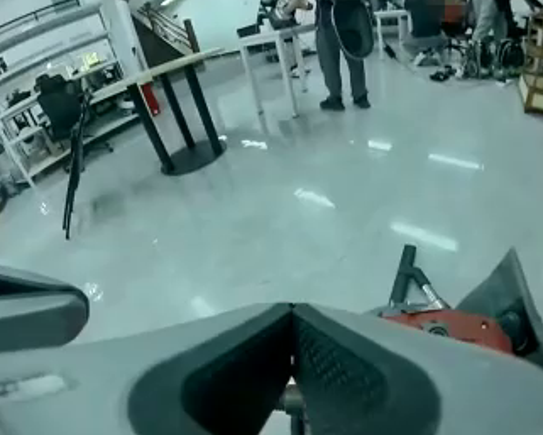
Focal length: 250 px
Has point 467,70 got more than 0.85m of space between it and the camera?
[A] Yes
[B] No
A
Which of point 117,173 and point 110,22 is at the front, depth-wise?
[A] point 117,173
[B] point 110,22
A
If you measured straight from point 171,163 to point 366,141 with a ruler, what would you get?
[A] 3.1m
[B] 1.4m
B
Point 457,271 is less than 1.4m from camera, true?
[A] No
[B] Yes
B
